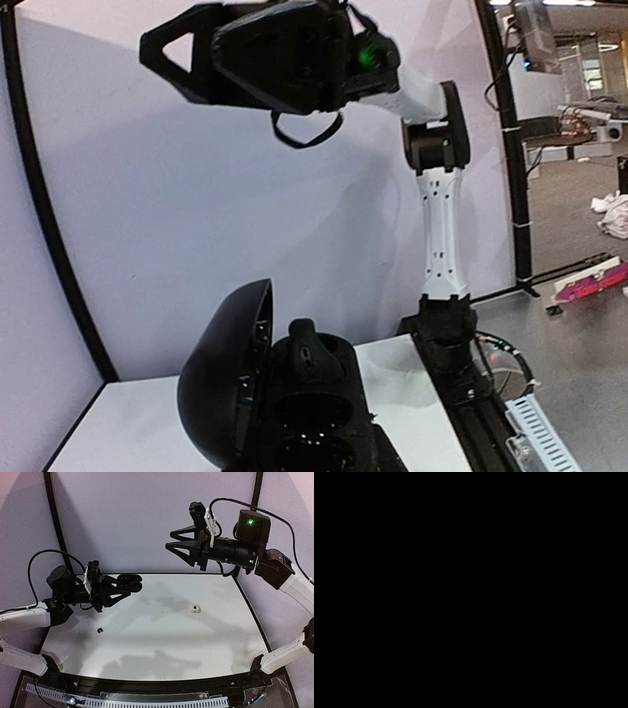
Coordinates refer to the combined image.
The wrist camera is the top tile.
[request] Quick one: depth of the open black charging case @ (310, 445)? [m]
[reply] About 0.071 m from the camera.
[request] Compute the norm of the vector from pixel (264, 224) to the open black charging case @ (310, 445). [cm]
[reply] Around 70.9 cm.
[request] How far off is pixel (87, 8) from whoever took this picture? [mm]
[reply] About 637 mm from the camera.
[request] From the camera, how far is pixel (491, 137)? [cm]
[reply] Around 73.4 cm.
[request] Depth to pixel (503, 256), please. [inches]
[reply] It's about 31.5 in away.
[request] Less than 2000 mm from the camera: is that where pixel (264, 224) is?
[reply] yep
